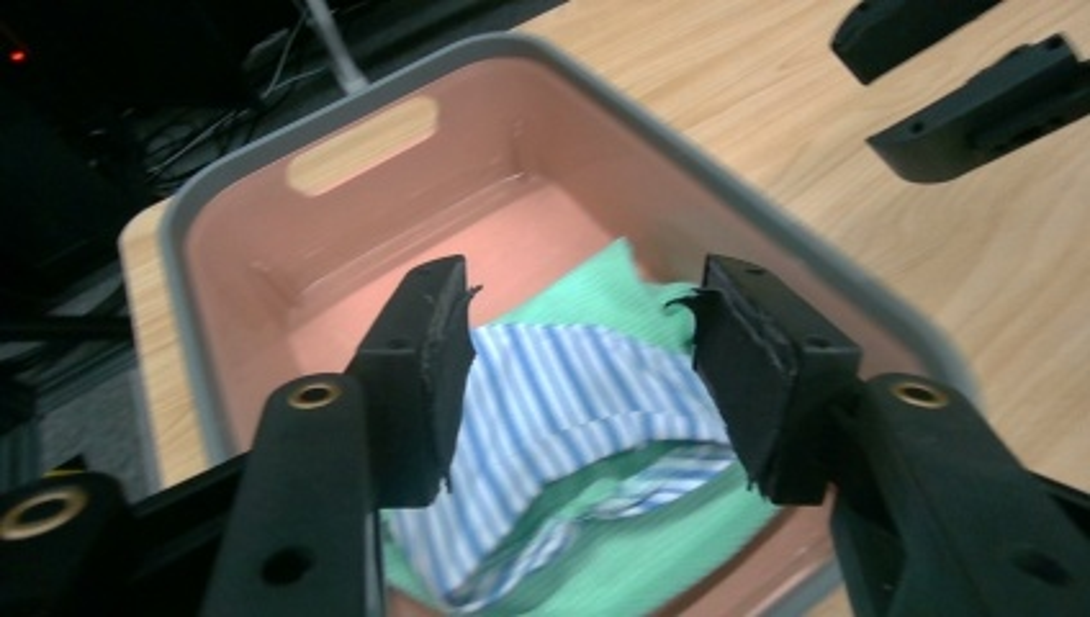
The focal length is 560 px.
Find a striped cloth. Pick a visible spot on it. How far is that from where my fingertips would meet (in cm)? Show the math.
Where the fingertips would meet: pixel (595, 318), depth: about 11.2 cm
Striped cloth: pixel (579, 394), depth: about 23.0 cm
Ahead = object depth - fingertip depth = 23.0 - 11.2 = 11.8 cm
Right of the fingertips: about 0.4 cm
Down from the fingertips: about 3.3 cm
Straight-line distance = sqrt(ahead^2 + right^2 + down^2) = sqrt(11.8^2 + 0.4^2 + 3.3^2) = 12.3 cm
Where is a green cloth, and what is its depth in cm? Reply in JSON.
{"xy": [646, 556], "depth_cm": 20.7}
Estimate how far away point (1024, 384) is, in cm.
22.9
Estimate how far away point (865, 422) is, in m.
0.072
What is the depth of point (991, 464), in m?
0.061
